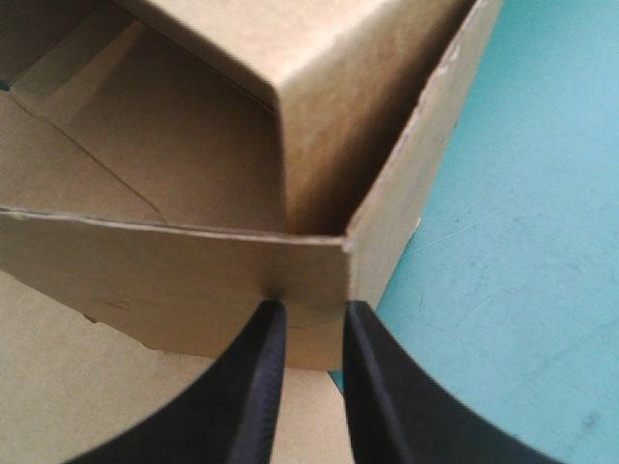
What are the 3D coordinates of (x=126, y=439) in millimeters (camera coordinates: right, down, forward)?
(-24, 30, 64)

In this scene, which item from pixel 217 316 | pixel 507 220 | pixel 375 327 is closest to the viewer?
pixel 375 327

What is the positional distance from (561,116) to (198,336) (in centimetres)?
26.9

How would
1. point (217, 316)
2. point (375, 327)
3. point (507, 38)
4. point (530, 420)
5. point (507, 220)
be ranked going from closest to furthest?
point (375, 327)
point (217, 316)
point (530, 420)
point (507, 220)
point (507, 38)

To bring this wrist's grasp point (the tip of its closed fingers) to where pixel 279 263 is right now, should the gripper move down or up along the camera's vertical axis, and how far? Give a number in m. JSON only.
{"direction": "up", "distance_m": 0.021}

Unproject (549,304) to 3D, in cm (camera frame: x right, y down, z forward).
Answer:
(13.1, 5.2, 26.2)

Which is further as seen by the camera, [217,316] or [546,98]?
[546,98]

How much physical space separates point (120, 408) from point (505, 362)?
7.91 inches

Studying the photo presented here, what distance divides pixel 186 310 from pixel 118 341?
0.456ft

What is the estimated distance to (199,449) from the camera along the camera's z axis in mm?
61

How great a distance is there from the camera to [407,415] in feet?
0.24

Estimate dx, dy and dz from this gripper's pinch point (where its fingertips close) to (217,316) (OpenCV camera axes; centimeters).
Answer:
(-3.0, 0.1, 2.7)

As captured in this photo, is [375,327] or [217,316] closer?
[375,327]

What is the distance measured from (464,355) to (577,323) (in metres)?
0.06

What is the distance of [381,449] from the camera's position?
0.07 metres

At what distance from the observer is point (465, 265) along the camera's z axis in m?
0.27

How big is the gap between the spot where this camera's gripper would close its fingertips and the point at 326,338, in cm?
3.5

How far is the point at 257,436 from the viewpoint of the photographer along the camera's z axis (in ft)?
0.24

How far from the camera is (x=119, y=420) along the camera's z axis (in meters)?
0.25

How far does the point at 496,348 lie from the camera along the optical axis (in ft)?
0.83

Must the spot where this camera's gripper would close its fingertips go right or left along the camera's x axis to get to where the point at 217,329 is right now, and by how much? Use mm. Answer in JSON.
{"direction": "left", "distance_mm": 33}

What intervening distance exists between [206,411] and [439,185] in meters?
0.25

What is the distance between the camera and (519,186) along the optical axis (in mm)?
295

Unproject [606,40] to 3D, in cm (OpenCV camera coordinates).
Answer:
(21.2, -12.0, 34.1)

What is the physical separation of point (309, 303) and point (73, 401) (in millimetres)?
197

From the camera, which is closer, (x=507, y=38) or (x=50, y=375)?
(x=50, y=375)

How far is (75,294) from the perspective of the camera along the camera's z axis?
160 millimetres
